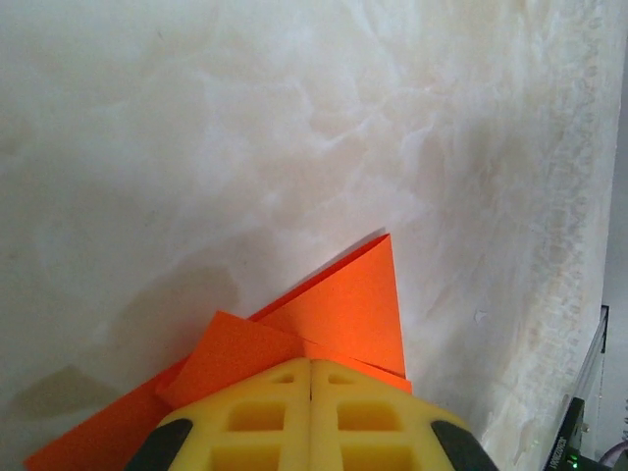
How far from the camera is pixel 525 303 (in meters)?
0.246

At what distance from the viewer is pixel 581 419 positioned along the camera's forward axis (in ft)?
1.404

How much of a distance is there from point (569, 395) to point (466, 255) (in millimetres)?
367

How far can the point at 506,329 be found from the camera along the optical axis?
22.1 centimetres

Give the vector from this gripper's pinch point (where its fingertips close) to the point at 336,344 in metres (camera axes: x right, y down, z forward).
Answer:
(0.007, -0.006, 0.009)

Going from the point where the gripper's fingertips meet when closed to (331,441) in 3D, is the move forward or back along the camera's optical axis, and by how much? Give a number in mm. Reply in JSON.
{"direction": "back", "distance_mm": 35}

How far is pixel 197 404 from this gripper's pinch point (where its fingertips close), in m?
0.032

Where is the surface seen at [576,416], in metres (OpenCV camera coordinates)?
(0.289, 0.191, 0.409)

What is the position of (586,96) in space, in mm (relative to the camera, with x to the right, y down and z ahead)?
(230, -117, 315)

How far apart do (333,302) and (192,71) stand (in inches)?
2.45

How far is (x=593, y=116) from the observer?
34.5cm

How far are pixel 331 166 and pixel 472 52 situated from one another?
0.096 m

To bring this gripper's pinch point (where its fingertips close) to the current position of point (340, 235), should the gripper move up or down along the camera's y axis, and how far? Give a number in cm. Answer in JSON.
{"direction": "up", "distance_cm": 3.5}

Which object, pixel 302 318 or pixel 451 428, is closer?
pixel 451 428

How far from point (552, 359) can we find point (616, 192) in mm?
342

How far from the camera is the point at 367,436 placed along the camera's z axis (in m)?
0.060

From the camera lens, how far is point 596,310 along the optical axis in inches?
19.41

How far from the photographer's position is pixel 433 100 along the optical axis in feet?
0.433

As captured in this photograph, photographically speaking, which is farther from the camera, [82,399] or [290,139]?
[290,139]

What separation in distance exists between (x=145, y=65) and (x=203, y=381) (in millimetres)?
57

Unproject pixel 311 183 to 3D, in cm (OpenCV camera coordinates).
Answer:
(0.1, -1.3, 9.3)

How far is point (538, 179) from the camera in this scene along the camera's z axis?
9.29 inches

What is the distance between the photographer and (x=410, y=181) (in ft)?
0.416

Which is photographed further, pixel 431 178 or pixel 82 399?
pixel 431 178

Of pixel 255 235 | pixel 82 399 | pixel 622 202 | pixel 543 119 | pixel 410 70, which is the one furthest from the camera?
pixel 622 202

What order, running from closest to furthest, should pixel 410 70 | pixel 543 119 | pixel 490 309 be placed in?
1. pixel 410 70
2. pixel 490 309
3. pixel 543 119

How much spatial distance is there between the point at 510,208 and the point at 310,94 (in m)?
0.156
